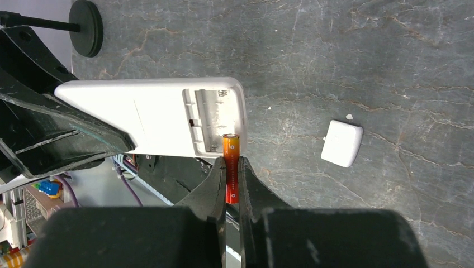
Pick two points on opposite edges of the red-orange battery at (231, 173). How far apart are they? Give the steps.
True size ≈ 4.0 cm
Edge pixels: (231, 134), (231, 203)
Size in pixels = 203 - 134 = 69 px
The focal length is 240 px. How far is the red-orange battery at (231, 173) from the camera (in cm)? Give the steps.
Distance = focal length * true size / size in pixels = 240 * 4.0 / 69 = 13.9 cm
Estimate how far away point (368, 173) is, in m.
0.269
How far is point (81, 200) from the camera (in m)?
0.704
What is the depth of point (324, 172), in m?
0.297
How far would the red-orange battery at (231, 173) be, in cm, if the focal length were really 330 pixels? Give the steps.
Distance = focal length * true size / size in pixels = 330 * 4.0 / 69 = 19.1 cm
